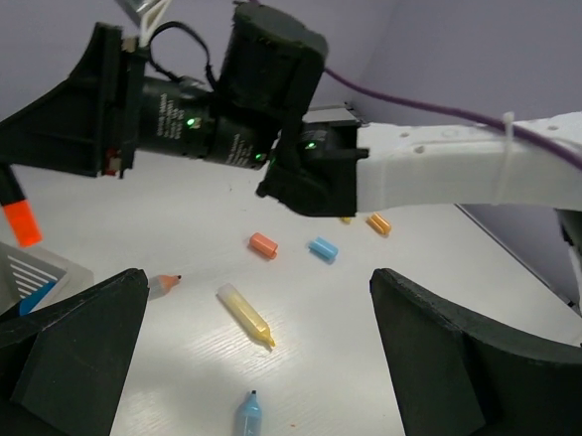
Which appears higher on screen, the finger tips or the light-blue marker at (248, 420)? The finger tips.
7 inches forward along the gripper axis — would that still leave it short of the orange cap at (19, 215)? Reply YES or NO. NO.
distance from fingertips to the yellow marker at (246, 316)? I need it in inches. 14 inches.
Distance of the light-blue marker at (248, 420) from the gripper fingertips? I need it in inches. 12 inches.
